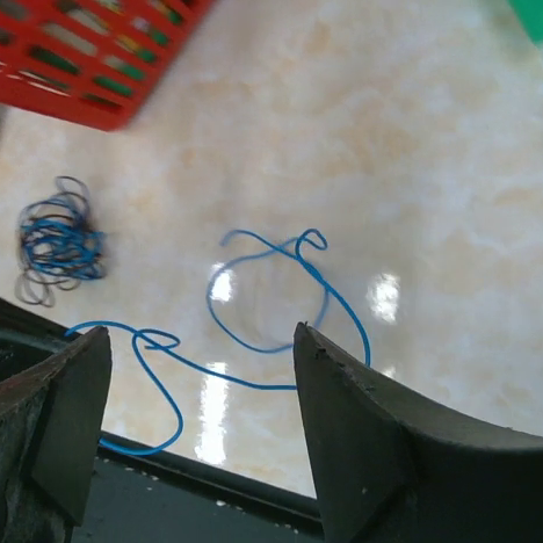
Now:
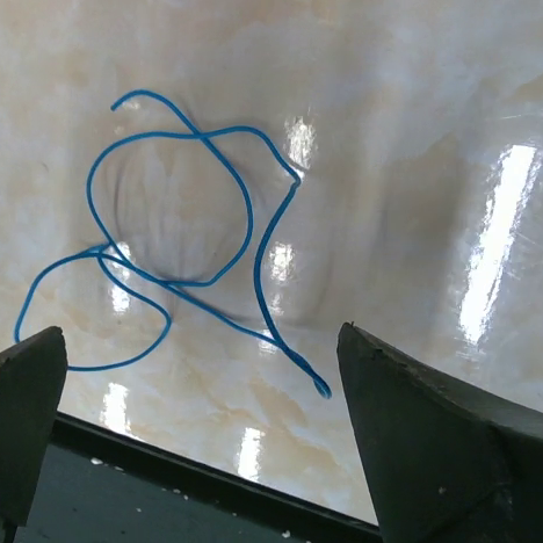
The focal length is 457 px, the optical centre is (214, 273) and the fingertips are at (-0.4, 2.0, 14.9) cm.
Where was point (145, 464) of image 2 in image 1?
[262, 504]
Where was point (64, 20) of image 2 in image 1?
[214, 187]
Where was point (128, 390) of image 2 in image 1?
[249, 435]
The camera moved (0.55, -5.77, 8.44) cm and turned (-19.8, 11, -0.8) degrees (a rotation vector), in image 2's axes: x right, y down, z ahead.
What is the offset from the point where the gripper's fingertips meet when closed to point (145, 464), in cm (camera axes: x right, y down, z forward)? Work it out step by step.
Same point in image 1: (262, 504)
Lens distortion: small
With the camera's turn undone = (262, 504) rotated by (19.8, -11, 0.8) degrees = (171, 329)
Parallax in y = 329 - 464 = -135 px
Pixels from centre = 329 - 273 = 56 px
Depth = (focal length * move down - pixels from centre * move ahead) / parallax = (457 * (-5.77) - 56 * 8.44) / (-135) = (-2636.89 - 472.64) / (-135) = -3109.53 / (-135) = 23.0 cm
Right of the camera = (x - centre x) * depth / focal length = (145 - 214) * 23.0 / 457 = -3.5 cm
Down from the camera = (y - centre y) * depth / focal length = (464 - 273) * 23.0 / 457 = 9.6 cm
From the fingertips = (right, down, depth) - fingertips = (-3.5, 9.6, 23.0) - (-0.4, 2.0, 14.9) = (-3.1, 7.6, 8.1) cm
If I closed now, would that point be between the fingertips? no
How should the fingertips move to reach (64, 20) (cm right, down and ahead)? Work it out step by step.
Same point in image 1: (214, 187)
Lens distortion: small
With the camera's turn undone = (214, 187) rotated by (19.8, -11, 0.8) degrees = (120, -1)
Parallax in x = 120 - 64 = 56 px
Pixels from centre = 120 - 214 = -94 px
Depth = (focal length * move right - pixels from centre * move ahead) / parallax = (457 * 0.55 - (-94) * 8.44) / 56 = (251.35 - (-793.36)) / 56 = 1044.71 / 56 = 18.7 cm
Right of the camera = (x - centre x) * depth / focal length = (64 - 214) * 18.7 / 457 = -6.1 cm
Down from the camera = (y - centre y) * depth / focal length = (20 - 273) * 18.7 / 457 = -10.4 cm
From the fingertips = (right, down, depth) - fingertips = (-6.1, -10.4, 18.7) - (-0.4, 2.0, 14.9) = (-5.7, -12.4, 3.8) cm
If I closed now, would that point be between the fingertips? no
